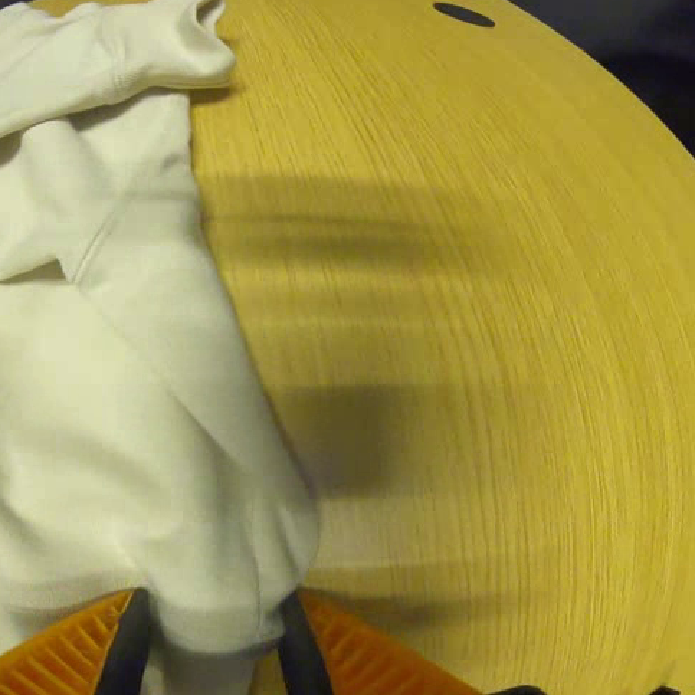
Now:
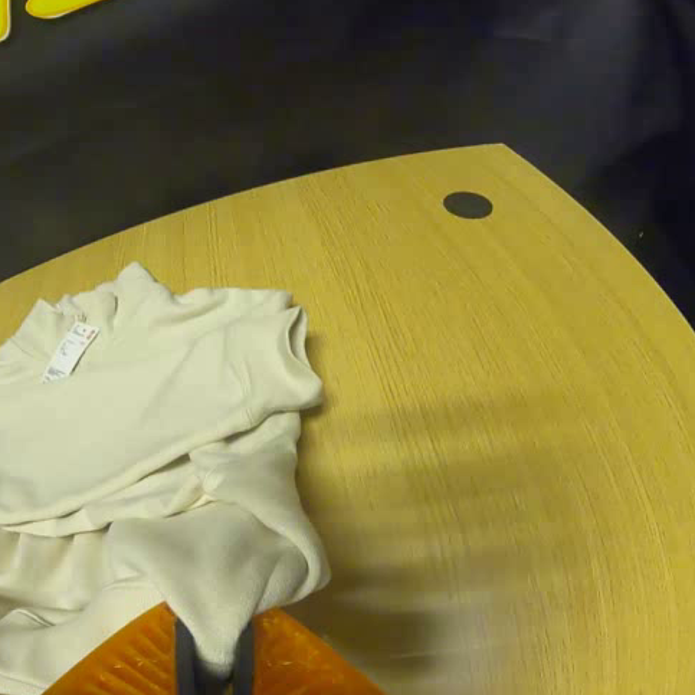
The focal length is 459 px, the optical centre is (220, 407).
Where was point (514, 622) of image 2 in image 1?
[561, 443]
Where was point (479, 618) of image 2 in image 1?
[510, 426]
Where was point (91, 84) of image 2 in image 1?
out of view
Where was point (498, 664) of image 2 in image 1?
[539, 518]
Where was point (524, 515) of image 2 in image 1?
[559, 272]
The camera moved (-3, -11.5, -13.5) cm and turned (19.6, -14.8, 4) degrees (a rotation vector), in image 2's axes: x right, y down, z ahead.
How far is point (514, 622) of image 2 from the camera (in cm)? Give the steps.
Match in image 1: (561, 443)
Lens distortion: too large to triangulate
Estimated depth ≈ 22.7 cm
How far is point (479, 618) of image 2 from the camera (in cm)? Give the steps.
Match in image 1: (510, 426)
Lens distortion: too large to triangulate
Estimated depth ≈ 23.9 cm
